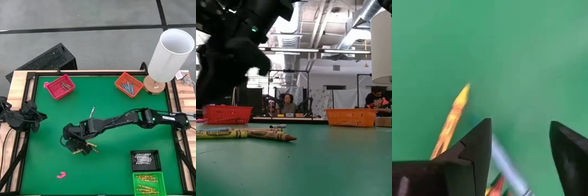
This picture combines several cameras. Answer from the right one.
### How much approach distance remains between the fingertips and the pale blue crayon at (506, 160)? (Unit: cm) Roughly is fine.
6

